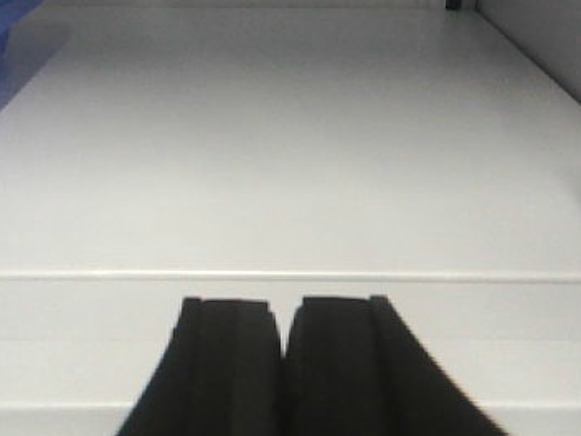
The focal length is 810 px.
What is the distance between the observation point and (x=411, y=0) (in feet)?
1.775

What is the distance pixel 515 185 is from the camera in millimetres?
284

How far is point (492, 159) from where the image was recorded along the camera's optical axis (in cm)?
30.5

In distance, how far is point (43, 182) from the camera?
28.0 cm

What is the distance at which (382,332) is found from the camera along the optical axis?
0.101 metres

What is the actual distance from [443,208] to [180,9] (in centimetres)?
31.4

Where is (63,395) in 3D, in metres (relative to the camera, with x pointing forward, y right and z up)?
(0.176, -0.048, -0.037)

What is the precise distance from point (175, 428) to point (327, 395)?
0.016 m

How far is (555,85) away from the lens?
0.387m

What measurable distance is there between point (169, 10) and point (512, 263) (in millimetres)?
349

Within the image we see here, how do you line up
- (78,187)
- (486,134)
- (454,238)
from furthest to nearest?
(486,134) > (78,187) > (454,238)

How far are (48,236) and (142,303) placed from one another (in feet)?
0.162

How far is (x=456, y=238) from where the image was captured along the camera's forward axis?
24.9cm

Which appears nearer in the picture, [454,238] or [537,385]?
[537,385]

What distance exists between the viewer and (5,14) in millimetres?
364

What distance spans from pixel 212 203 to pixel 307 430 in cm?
18.7

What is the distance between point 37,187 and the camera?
276mm

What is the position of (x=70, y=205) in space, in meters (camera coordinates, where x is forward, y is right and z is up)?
(0.264, -0.071, 0.004)

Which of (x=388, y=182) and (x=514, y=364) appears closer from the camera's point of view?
(x=514, y=364)

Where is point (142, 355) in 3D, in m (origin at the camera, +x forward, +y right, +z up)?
(0.189, -0.034, -0.031)

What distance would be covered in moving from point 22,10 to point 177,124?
106mm

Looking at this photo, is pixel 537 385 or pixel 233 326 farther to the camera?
pixel 537 385

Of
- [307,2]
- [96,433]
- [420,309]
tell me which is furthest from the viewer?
[307,2]
